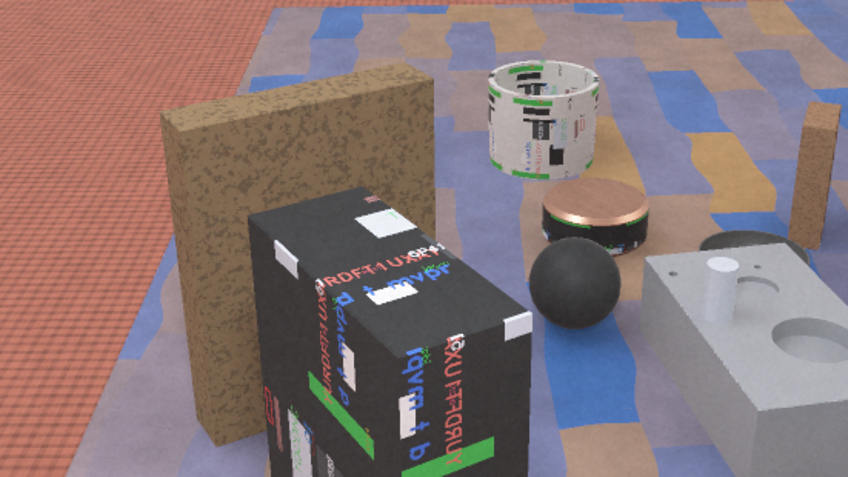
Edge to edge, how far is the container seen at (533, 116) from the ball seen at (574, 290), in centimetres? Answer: ~21.5 cm
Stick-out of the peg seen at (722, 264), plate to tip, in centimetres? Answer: ~3.7 cm
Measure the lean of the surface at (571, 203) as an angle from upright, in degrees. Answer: ~90°
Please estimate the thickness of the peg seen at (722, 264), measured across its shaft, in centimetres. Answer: ~1.9 cm
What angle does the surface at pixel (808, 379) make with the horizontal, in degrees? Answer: ~0°
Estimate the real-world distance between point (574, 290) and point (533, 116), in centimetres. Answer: ~27.9 cm
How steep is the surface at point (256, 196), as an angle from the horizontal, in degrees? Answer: ~90°
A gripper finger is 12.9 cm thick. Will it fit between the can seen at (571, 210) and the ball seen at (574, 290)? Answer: No
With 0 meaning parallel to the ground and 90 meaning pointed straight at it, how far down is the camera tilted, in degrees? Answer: ~27°
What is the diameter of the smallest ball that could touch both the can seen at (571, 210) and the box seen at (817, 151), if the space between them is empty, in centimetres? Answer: ~11.0 cm
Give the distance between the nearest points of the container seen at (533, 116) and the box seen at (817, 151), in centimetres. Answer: ~19.0 cm
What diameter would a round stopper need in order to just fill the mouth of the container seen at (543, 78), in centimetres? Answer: ~9.1 cm
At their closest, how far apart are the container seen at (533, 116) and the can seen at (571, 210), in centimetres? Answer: ~7.2 cm
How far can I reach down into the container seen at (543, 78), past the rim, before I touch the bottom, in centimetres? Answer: ~7.5 cm
